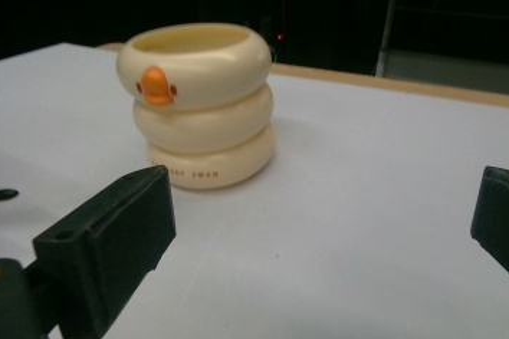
| the cream ribbed holder measured width | 0.094 metres. |
| the cream ribbed holder z-depth | 0.177 metres. |
